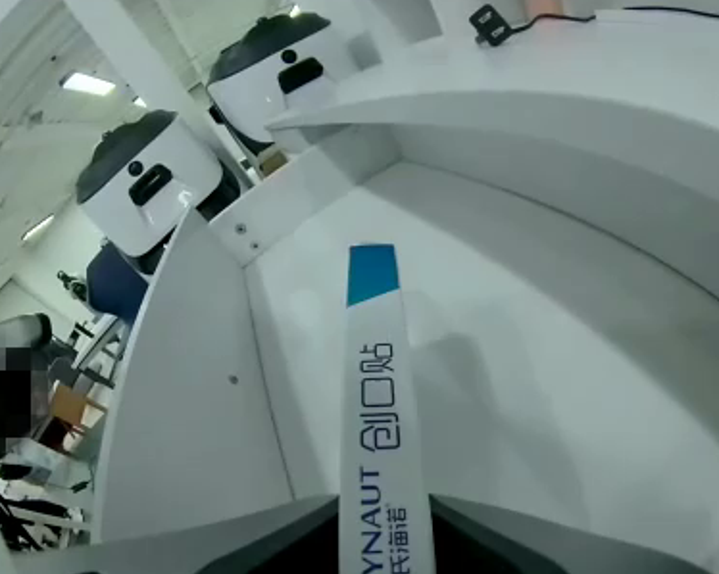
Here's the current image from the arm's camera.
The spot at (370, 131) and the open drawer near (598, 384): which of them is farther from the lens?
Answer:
The spot at (370, 131) is further away.
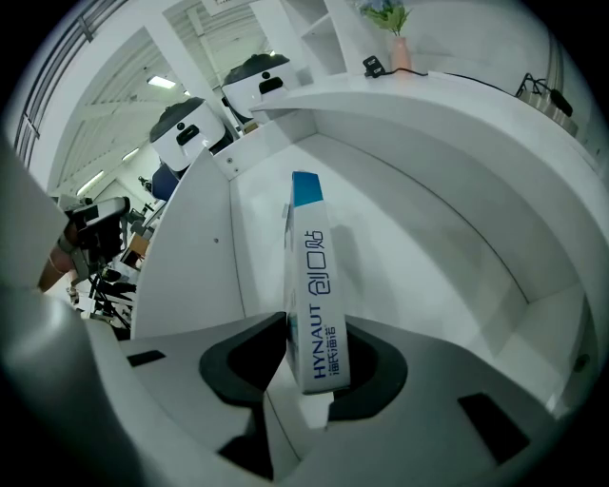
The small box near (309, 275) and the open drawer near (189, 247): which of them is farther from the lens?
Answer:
The open drawer is further away.
